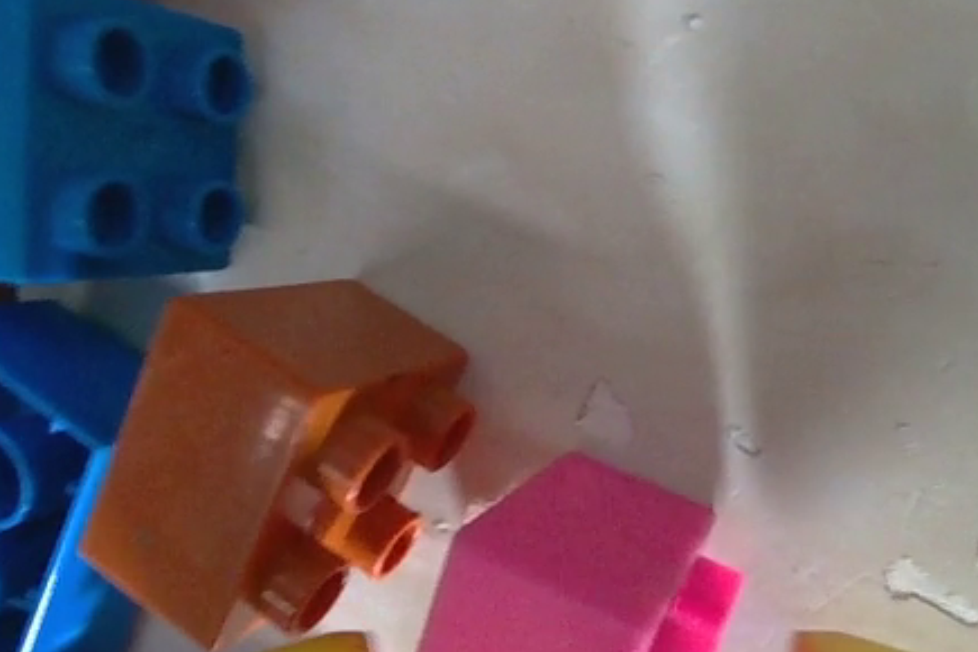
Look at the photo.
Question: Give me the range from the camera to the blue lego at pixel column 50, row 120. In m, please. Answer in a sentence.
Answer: In camera coordinates, the blue lego at pixel column 50, row 120 has a depth of 0.090 m.

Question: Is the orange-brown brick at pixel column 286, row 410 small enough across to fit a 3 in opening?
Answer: yes

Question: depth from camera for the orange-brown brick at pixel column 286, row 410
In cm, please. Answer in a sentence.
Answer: The orange-brown brick at pixel column 286, row 410 appears at a camera distance of 8.1 cm.

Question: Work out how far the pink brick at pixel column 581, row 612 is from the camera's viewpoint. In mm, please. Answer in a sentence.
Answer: The camera is separated from the pink brick at pixel column 581, row 612 by 76 mm.

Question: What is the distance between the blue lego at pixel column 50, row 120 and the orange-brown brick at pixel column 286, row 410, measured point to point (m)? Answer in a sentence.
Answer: The estimated distance from the orange-brown brick at pixel column 286, row 410 to the blue lego at pixel column 50, row 120 is 0.041 m.

